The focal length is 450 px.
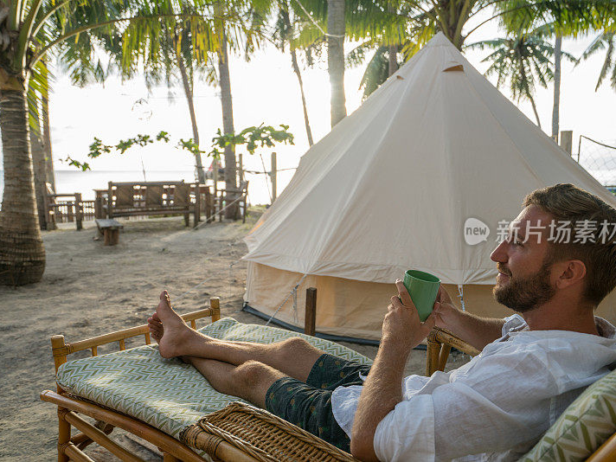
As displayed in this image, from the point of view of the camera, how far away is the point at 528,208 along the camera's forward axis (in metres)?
1.42

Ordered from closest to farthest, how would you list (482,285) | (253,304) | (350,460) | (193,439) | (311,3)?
(350,460) → (193,439) → (482,285) → (253,304) → (311,3)

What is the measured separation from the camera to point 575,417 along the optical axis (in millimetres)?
1005

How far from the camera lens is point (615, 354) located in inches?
49.2

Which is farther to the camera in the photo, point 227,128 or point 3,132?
point 227,128

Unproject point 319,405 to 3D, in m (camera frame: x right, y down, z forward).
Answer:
(0.04, 0.61, 1.57)

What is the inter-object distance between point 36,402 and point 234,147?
954 centimetres

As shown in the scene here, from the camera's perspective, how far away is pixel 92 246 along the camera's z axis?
880 centimetres

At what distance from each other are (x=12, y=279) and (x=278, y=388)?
5218 mm

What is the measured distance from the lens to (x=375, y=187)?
3996 mm

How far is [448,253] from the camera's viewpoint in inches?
145

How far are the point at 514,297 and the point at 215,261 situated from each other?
647cm

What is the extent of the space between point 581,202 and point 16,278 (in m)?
6.21

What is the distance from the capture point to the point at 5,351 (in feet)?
12.3

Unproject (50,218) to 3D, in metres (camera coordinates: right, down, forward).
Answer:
(-6.17, -0.30, 10.84)

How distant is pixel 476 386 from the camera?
3.74 feet

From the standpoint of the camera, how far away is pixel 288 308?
4337 millimetres

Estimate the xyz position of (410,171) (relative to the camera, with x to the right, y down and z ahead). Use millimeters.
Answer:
(914, -528, 4016)

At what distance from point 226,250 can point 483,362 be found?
7473 millimetres

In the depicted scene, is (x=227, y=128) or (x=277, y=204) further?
(x=227, y=128)

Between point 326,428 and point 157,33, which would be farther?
point 157,33

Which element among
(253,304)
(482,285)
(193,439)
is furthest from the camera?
(253,304)

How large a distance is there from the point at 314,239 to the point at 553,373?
2.93 metres
